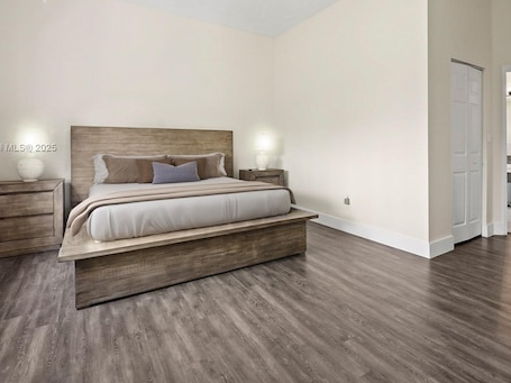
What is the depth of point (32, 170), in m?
3.303
